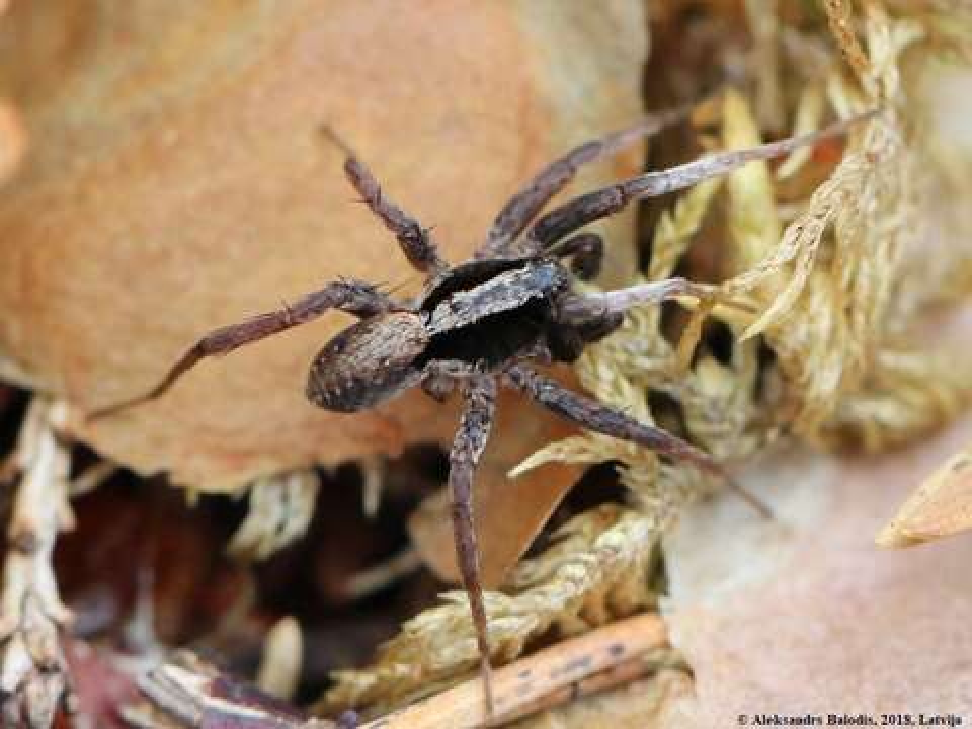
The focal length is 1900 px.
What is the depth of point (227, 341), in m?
0.04
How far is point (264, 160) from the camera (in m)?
0.04
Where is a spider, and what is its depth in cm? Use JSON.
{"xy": [493, 316], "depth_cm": 4.5}
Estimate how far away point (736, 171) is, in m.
0.04
